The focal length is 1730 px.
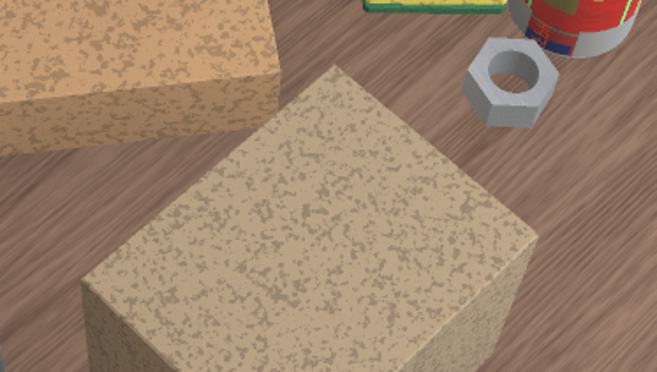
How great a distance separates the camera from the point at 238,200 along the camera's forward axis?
571mm

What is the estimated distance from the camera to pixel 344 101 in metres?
0.593

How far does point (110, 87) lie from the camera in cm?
65.6

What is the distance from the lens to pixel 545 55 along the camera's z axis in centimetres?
70.8

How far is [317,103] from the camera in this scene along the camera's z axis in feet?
1.942

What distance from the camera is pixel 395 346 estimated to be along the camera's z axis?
551 millimetres

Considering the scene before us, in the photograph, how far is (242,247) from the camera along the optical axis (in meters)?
0.563

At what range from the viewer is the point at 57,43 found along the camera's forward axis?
0.663 metres

